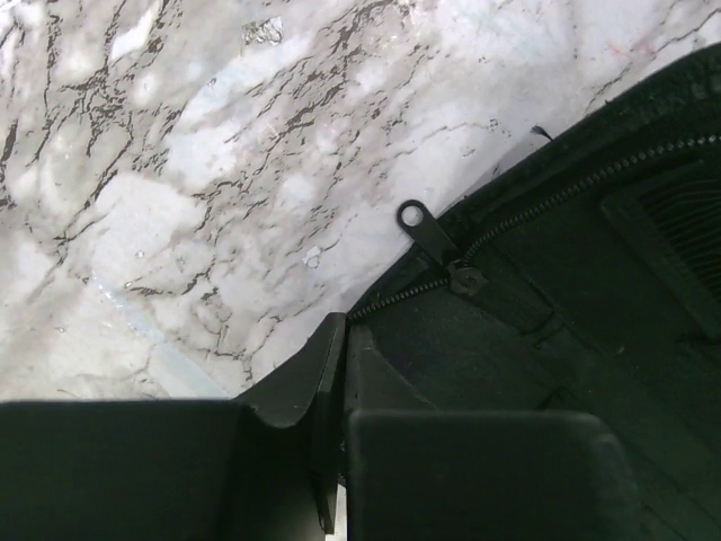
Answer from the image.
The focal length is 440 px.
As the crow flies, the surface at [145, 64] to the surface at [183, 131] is 2.0 centimeters.
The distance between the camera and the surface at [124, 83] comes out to 12.9 centimeters.
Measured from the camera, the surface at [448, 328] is 15.6 centimeters away.
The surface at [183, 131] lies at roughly 13.4 centimeters from the camera.
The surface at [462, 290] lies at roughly 15.1 centimeters from the camera.
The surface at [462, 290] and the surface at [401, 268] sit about 2.2 centimeters from each other.
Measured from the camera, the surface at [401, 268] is 14.9 centimeters away.
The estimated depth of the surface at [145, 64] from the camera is 12.8 centimeters.
